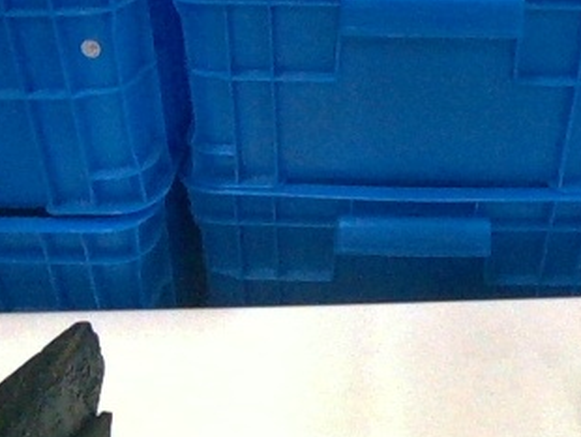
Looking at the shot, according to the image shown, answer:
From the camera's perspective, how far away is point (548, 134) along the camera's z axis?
1.535 feet

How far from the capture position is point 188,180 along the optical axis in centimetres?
50.9

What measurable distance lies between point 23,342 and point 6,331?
0.056 ft

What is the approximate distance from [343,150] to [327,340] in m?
0.120

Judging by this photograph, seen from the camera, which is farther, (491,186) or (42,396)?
(491,186)

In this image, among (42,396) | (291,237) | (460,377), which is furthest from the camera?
(291,237)

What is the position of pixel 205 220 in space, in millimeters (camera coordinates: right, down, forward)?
(-57, 1, 524)

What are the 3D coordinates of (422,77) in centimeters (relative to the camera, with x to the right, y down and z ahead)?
(8.0, -8.5, 44.8)

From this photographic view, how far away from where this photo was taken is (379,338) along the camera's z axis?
459 millimetres

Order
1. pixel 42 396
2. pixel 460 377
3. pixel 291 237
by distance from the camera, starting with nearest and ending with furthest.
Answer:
pixel 42 396
pixel 460 377
pixel 291 237

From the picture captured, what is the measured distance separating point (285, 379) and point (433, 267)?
14.8 cm

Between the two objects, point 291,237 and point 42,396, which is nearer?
point 42,396

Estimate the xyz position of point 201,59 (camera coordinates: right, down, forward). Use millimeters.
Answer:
(-54, -97, 457)

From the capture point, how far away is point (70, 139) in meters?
0.453

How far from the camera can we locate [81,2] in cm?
40.4

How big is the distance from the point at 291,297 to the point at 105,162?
173 millimetres

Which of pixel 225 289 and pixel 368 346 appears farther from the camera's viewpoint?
pixel 225 289

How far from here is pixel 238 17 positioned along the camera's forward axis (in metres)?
0.437

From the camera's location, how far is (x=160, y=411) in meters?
0.424

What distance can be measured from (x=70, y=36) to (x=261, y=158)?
0.142 meters

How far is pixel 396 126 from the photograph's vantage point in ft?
1.546

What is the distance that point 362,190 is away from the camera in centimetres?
49.7

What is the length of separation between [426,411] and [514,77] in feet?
0.659
